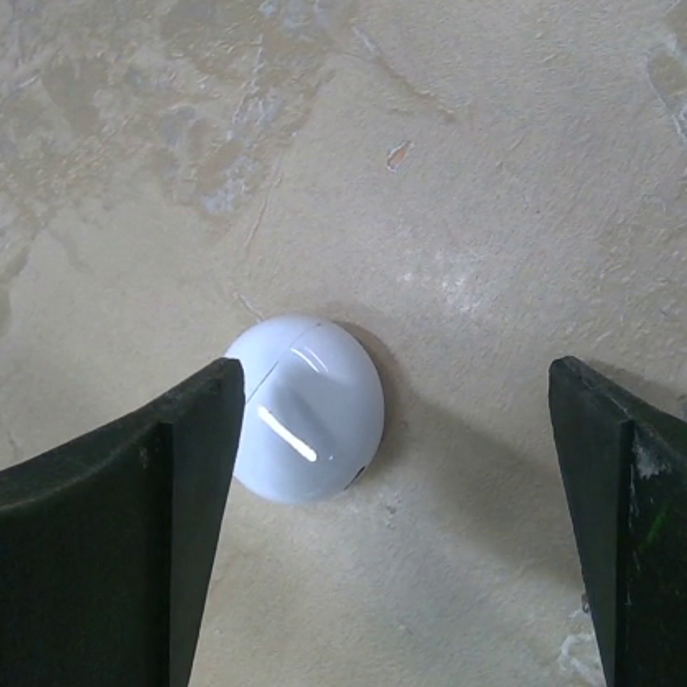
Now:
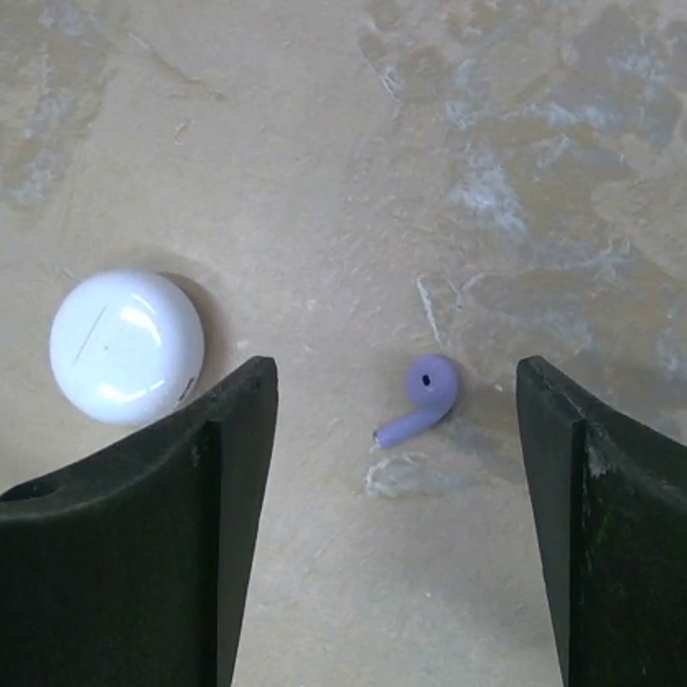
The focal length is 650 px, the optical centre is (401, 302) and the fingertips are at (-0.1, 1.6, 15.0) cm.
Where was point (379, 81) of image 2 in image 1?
[670, 122]
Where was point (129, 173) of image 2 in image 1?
[328, 197]
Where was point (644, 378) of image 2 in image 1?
out of view
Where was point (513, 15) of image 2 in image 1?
out of view
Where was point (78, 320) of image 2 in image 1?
[251, 360]
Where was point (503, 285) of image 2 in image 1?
out of view
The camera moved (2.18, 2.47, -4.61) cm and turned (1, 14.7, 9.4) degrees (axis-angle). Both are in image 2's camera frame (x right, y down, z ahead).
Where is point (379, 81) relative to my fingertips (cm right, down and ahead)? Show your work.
Match in image 1: (670, 122)
Lens distortion: small
Without the rotation = (670, 122) rotated by (-1, -14.7, -9.4) degrees = (461, 119)
Disparity in x = 461 − 379 = 82 px
Pixels from centre = 461 − 401 = 60 px
Depth = (focal length × move right − pixels from centre × move ahead) / disparity = (650 × 2.18 − 60 × (-4.61)) / 82 = (1417 − (-276.6)) / 82 = 1693.6 / 82 = 20.7 cm
Right of the camera = (x − centre x) × depth / focal length = (379 − 401) × 20.7 / 650 = -0.7 cm
Down from the camera = (y − centre y) × depth / focal length = (81 − 302) × 20.7 / 650 = -7.0 cm
Offset = (right, down, depth) − fingertips = (-0.7, -7.0, 20.7) − (-0.1, 1.6, 15.0) = (-0.6, -8.6, 5.7) cm
Between the fingers? no
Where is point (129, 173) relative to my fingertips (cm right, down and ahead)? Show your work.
Match in image 1: (328, 197)
Lens distortion: small
Without the rotation = (328, 197) rotated by (-1, -14.7, -9.4) degrees = (134, 230)
Disparity in y = 230 − 173 = 57 px
Pixels from centre = 230 − 302 = -72 px
Depth = (focal length × move down − pixels from centre × move ahead) / disparity = (650 × 2.47 − (-72) × (-4.61)) / 57 = (1605.5 − 331.92) / 57 = 1273.58 / 57 = 22.3 cm
Right of the camera = (x − centre x) × depth / focal length = (129 − 401) × 22.3 / 650 = -9.3 cm
Down from the camera = (y − centre y) × depth / focal length = (173 − 302) × 22.3 / 650 = -4.4 cm
Offset = (right, down, depth) − fingertips = (-9.3, -4.4, 22.3) − (-0.1, 1.6, 15.0) = (-9.2, -6.0, 7.3) cm
Between the fingers? no
